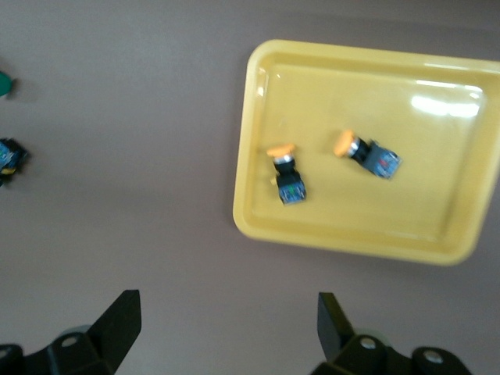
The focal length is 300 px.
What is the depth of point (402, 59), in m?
0.368
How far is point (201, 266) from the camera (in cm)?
48.4
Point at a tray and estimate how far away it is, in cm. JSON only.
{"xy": [422, 226], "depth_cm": 43.7}
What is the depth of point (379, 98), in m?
0.403
